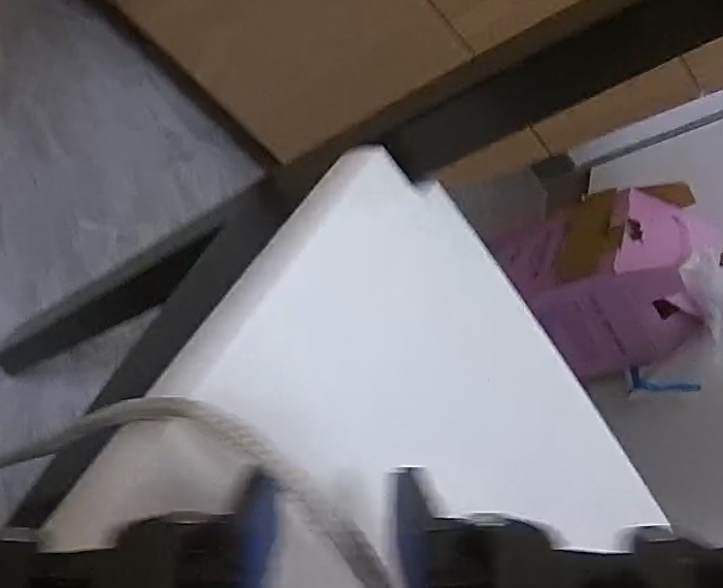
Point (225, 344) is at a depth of 191 mm.
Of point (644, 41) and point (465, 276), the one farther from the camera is point (465, 276).
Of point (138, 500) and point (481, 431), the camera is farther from point (481, 431).
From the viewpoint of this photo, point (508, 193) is 1108 mm away.
